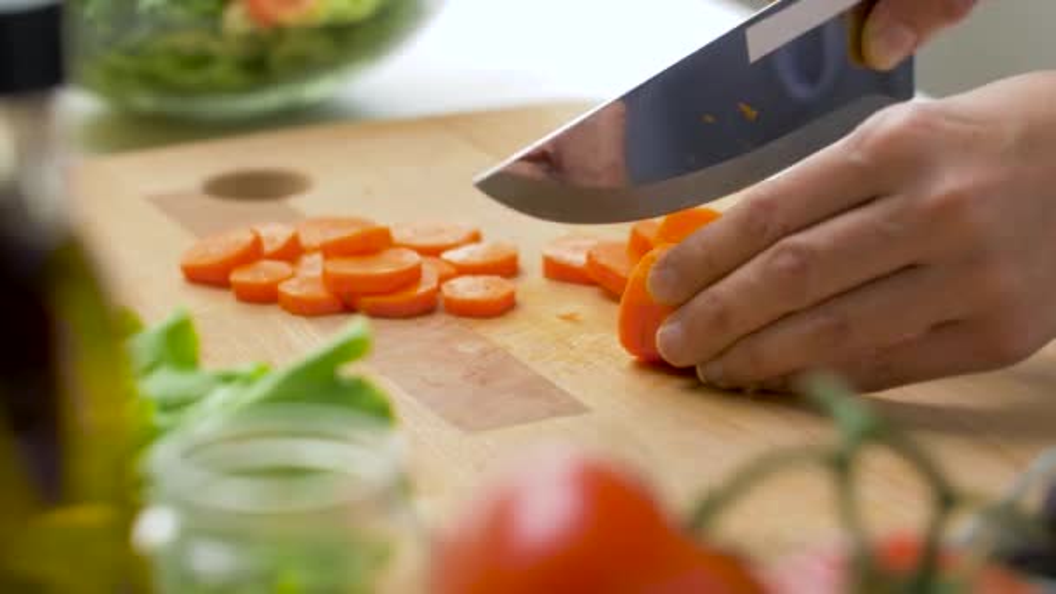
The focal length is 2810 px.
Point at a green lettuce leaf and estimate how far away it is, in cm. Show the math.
Location: (245, 382)
Endpoints: (138, 379), (384, 393)
Size in pixels = √((384 − 138)² + (393 − 379)²) = 246 px
Actual size ≈ 7.7 cm
Distance from the camera = focal length × actual size / size in pixels = 2810 × 7.7 / 246 = 88.0 cm
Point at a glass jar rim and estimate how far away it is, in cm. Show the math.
Location: (278, 462)
Endpoints: (148, 469), (402, 454)
Size in pixels = √((402 − 148)² + (469 − 454)²) = 254 px
Actual size ≈ 6.3 cm
Distance from the camera = focal length × actual size / size in pixels = 2810 × 6.3 / 254 = 69.7 cm
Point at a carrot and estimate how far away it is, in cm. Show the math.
Location: (641, 311)
Endpoints: (640, 358), (646, 254)
Size in pixels = √((646 − 640)² + (358 − 254)²) = 104 px
Actual size ≈ 3.7 cm
Distance from the camera = focal length × actual size / size in pixels = 2810 × 3.7 / 104 = 100.0 cm
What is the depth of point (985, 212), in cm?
96.1
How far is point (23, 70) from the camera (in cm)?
66.2
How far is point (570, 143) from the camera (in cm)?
100.4
